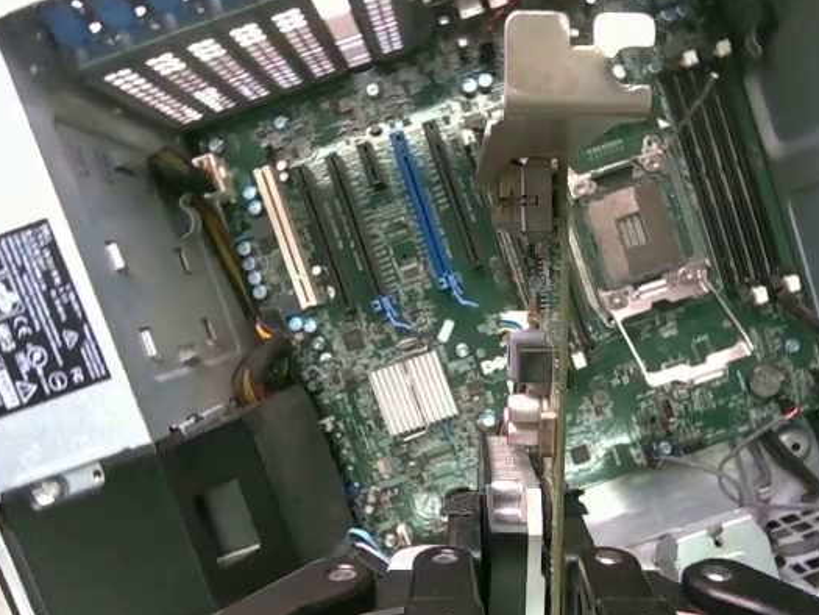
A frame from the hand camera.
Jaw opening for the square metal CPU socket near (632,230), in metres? 0.048 meters
